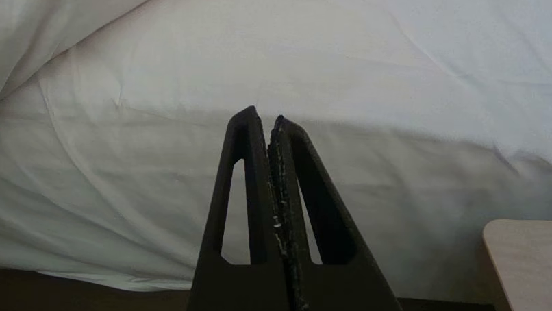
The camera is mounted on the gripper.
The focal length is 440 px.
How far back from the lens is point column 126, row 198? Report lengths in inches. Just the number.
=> 14.9
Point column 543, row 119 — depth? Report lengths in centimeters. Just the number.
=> 35.5
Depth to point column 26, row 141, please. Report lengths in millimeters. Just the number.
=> 353
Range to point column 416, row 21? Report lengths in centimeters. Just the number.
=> 39.5
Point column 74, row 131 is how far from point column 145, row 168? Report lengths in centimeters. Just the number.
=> 6.5
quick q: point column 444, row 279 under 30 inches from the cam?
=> yes
